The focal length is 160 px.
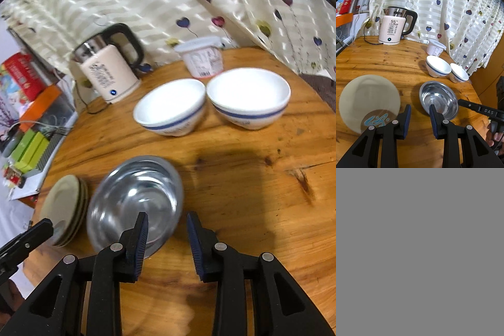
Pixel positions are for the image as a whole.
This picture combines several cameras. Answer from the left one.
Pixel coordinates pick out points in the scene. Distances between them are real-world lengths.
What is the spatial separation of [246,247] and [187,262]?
6.2 cm

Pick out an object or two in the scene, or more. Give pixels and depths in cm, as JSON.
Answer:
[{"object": "shiny steel bowl", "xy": [134, 199], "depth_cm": 20.7}]

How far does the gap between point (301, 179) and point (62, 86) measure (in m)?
0.940

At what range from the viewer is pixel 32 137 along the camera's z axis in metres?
0.484

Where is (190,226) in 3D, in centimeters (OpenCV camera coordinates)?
(1.5, 4.1, 10.4)

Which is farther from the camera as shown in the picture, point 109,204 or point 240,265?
point 109,204

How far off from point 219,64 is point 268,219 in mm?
344

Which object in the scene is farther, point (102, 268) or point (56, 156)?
point (56, 156)

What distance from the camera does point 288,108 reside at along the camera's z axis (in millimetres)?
190

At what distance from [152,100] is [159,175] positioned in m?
0.136

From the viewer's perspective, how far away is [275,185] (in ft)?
0.482

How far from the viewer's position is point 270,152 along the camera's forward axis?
6.70 inches

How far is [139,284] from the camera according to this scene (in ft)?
0.477

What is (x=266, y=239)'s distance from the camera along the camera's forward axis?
122 mm

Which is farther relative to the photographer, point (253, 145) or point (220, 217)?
point (253, 145)

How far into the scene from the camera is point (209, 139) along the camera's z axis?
222mm

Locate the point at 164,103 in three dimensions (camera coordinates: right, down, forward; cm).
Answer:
(-0.6, -10.6, 24.9)

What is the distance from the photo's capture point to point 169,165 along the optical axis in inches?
6.73
